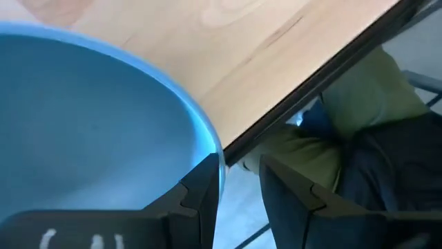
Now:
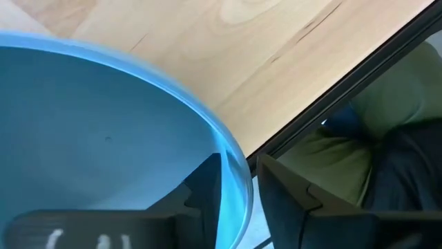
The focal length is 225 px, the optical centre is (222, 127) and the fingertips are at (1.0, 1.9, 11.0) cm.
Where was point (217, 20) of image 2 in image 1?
[200, 23]
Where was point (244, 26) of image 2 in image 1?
[223, 29]
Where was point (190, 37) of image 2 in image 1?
[177, 36]
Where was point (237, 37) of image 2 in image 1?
[217, 38]
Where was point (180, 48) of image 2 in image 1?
[167, 44]
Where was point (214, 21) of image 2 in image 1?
[197, 23]
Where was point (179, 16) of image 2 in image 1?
[167, 17]
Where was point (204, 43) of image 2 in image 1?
[188, 42]
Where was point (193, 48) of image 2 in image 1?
[178, 45]
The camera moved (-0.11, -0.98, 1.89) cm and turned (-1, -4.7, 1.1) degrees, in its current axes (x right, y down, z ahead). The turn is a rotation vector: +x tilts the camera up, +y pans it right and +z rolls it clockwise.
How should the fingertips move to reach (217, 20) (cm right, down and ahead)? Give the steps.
Match in image 1: (200, 23)
Lens distortion: small
With the camera's turn undone = (200, 23) rotated by (1, 4.7, -1.1) degrees = (216, 19)
Parallax in x = 216 - 217 = -1 px, too small to triangulate
Estimated depth ≈ 13.0 cm
Right of the camera = (x - centre x) · depth / focal length = (217 - 222) · 13.0 / 225 = -0.3 cm
Down from the camera = (y - centre y) · depth / focal length = (20 - 127) · 13.0 / 225 = -6.2 cm
From the fingertips = (right, down, depth) - fingertips = (-0.3, -6.2, 13.0) - (1.0, 1.9, 11.0) = (-1.3, -8.1, 2.0) cm
Would the fingertips close on that exact spot? no
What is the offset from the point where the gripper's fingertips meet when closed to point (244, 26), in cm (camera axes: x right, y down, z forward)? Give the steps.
Match in image 1: (223, 29)
Lens distortion: small
With the camera's turn undone = (223, 29) rotated by (1, 4.7, -1.1) degrees = (240, 24)
Parallax in x = 240 - 244 = -4 px, too small to triangulate
Estimated depth ≈ 13.4 cm
Right of the camera = (x - centre x) · depth / focal length = (244 - 222) · 13.4 / 225 = 1.3 cm
Down from the camera = (y - centre y) · depth / focal length = (26 - 127) · 13.4 / 225 = -6.0 cm
From the fingertips = (right, down, depth) - fingertips = (1.3, -6.0, 13.4) - (1.0, 1.9, 11.0) = (0.3, -7.9, 2.4) cm
Would the fingertips close on that exact spot? no
